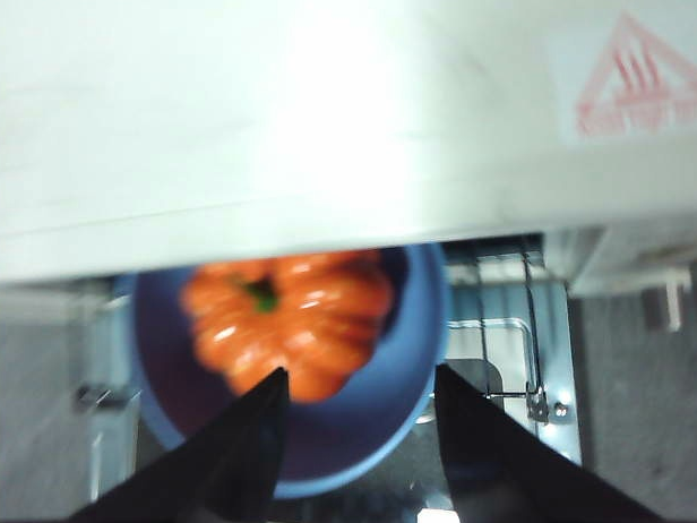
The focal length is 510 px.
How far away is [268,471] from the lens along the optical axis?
0.105 metres

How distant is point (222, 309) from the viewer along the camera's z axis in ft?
0.634

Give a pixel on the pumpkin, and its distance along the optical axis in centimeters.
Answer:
(289, 313), 18.2 centimeters

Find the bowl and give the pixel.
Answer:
(412,365)

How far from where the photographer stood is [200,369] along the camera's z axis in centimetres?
22.6

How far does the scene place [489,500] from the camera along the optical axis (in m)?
0.085

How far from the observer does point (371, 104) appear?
0.335 ft

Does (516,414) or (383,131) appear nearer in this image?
(383,131)

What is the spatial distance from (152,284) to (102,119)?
0.116 metres

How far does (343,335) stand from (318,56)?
10.3cm

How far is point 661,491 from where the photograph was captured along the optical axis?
9.67 inches

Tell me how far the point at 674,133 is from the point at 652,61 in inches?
0.52

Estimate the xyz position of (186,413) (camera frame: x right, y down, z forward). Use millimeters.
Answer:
(-66, 62, 209)

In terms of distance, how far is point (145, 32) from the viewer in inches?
4.88

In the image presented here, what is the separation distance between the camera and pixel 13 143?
5.31 inches

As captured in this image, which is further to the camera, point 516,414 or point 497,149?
point 516,414

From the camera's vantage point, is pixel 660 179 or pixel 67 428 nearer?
pixel 660 179

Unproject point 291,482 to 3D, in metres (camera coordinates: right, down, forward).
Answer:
(-0.020, 0.077, 0.179)

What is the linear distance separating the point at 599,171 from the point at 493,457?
0.051 m
